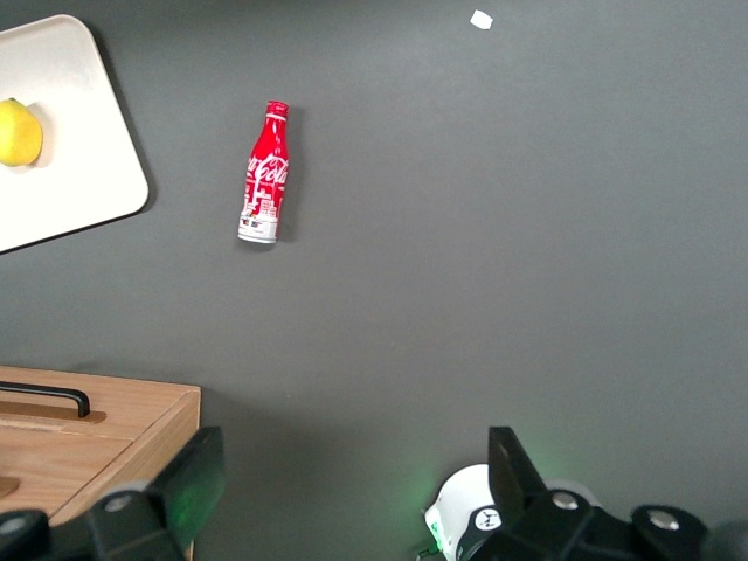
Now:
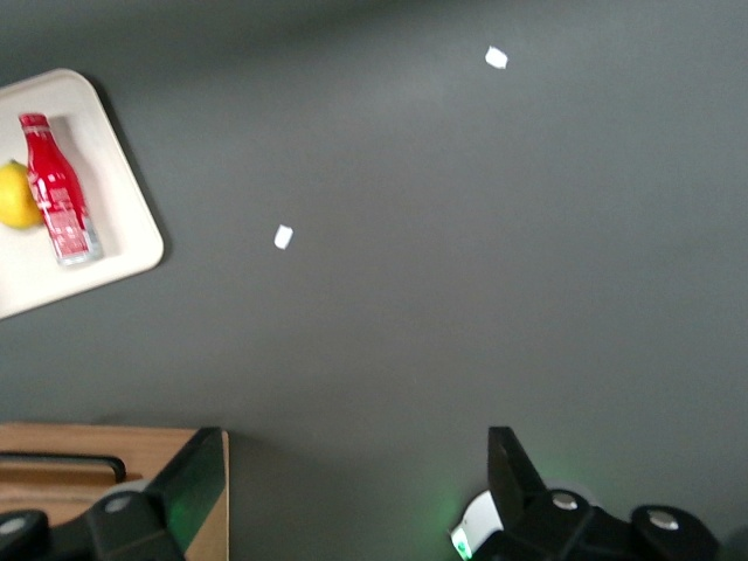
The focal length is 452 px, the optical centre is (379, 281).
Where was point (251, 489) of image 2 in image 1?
[221, 449]
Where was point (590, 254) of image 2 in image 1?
[576, 220]
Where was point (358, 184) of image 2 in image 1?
[341, 138]
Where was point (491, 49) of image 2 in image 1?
[477, 12]
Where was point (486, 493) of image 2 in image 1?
[463, 469]
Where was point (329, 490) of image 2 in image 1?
[300, 455]
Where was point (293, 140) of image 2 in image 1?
[280, 93]
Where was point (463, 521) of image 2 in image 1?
[438, 500]
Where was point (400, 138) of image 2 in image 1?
[385, 95]
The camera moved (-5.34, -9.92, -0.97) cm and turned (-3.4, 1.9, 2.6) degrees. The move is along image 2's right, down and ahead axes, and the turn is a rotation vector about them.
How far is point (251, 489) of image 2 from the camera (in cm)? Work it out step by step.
In image 1: (221, 449)
Lens distortion: small
Without the rotation = (221, 449) rotated by (3.4, -1.9, -2.6) degrees = (215, 428)
Disparity in y = 428 − 489 = -61 px
Pixels from centre = 428 − 281 = 147 px
Depth = (focal length × move down − pixels from centre × move ahead) ÷ disparity = (452 × (-9.92) − 147 × (-0.97)) ÷ (-61) = (-4483.84 − (-142.59)) ÷ (-61) = -4341.25 ÷ (-61) = 71.2 cm
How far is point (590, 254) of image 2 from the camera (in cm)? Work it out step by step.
In image 1: (576, 220)
Lens distortion: small
Without the rotation = (576, 220) rotated by (3.4, -1.9, -2.6) degrees = (557, 185)
Disparity in y = 185 − 254 = -69 px
Pixels from centre = 185 − 281 = -96 px
Depth = (focal length × move down − pixels from centre × move ahead) ÷ disparity = (452 × (-9.92) − (-96) × (-0.97)) ÷ (-69) = (-4483.84 − 93.12) ÷ (-69) = -4576.96 ÷ (-69) = 66.3 cm
